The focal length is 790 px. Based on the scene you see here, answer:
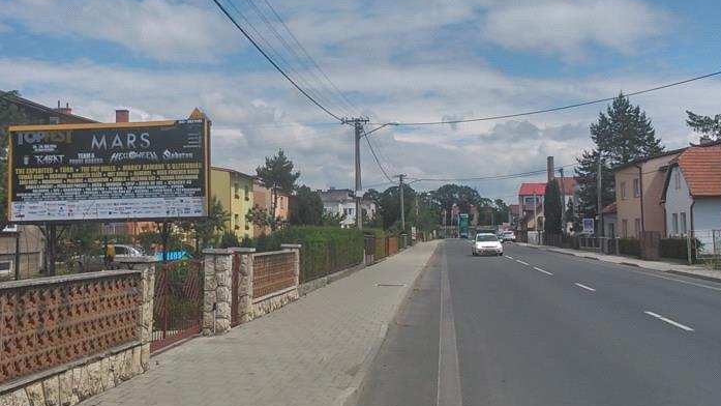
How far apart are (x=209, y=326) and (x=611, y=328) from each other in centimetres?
666

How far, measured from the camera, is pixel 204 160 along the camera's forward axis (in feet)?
46.2

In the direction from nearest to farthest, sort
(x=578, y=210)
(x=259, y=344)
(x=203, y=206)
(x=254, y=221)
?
(x=259, y=344), (x=203, y=206), (x=254, y=221), (x=578, y=210)

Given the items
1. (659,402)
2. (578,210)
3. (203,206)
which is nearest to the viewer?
(659,402)

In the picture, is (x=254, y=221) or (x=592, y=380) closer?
(x=592, y=380)

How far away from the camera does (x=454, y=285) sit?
24598 mm

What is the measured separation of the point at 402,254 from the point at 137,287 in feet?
144

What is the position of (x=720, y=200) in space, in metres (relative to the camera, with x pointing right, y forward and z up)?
(18.51, 42.27, 0.17)

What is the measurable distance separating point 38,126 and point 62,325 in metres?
8.72

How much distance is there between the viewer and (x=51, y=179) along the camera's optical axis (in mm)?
14418

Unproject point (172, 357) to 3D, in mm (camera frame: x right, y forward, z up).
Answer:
(-2362, 9778, -1939)

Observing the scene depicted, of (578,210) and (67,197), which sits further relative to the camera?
(578,210)

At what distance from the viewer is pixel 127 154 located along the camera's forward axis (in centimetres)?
1428

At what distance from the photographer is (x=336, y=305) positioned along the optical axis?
16845 mm

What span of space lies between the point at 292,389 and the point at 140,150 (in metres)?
7.65

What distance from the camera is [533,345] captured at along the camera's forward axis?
38.9ft

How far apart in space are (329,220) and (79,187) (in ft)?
103

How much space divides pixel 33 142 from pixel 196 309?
17.1 feet

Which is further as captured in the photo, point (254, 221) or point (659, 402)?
point (254, 221)

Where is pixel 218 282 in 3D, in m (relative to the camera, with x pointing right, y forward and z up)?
(-2.16, 11.86, -1.20)

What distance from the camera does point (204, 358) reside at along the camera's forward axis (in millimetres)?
9749

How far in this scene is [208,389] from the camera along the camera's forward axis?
7.93 meters

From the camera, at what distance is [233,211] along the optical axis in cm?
5295
